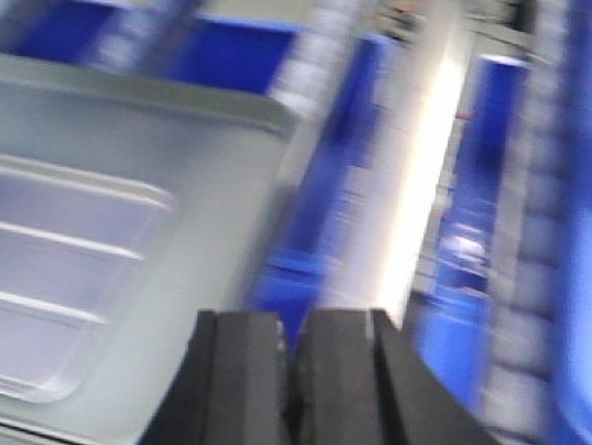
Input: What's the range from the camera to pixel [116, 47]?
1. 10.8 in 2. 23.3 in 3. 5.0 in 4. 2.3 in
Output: 2
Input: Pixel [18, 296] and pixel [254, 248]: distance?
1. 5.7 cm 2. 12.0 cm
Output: 2
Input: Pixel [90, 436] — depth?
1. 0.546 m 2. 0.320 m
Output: 2
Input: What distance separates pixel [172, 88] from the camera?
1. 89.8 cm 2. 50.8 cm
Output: 2
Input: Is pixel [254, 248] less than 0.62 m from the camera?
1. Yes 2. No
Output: 1
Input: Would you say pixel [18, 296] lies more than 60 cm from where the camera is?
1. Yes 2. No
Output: 2
